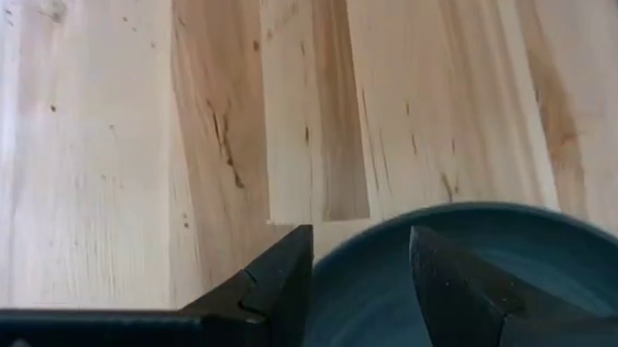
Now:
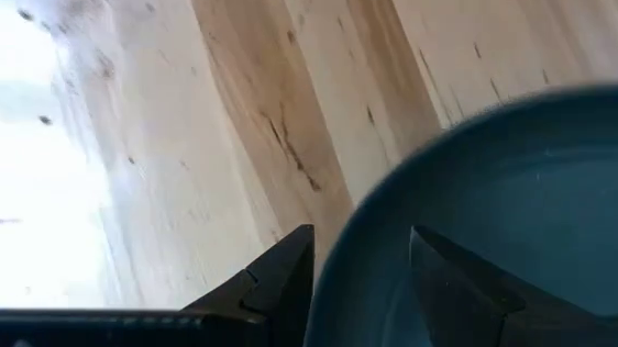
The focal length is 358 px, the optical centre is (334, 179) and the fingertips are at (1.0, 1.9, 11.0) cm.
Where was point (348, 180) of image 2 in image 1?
[271, 189]
